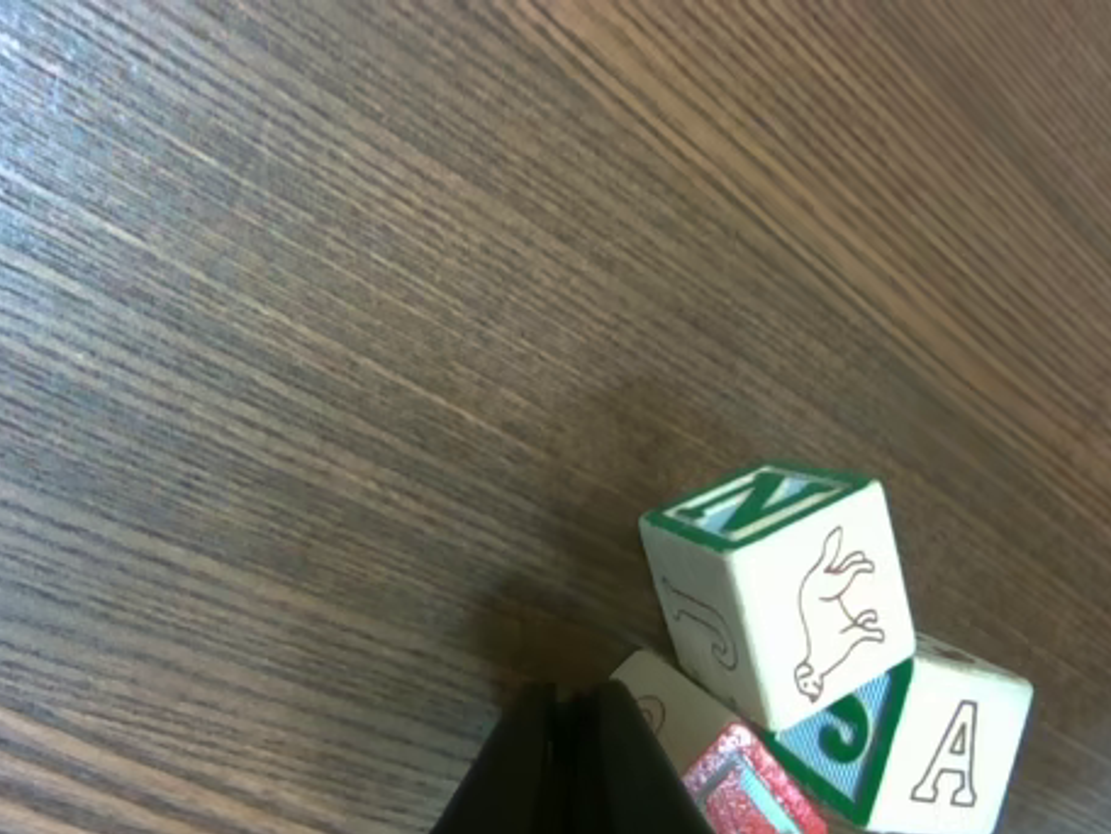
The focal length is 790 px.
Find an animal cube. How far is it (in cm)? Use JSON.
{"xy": [771, 557], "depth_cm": 11.3}
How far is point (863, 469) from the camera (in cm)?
15.6
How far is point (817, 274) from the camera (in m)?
0.147
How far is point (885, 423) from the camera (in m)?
0.157
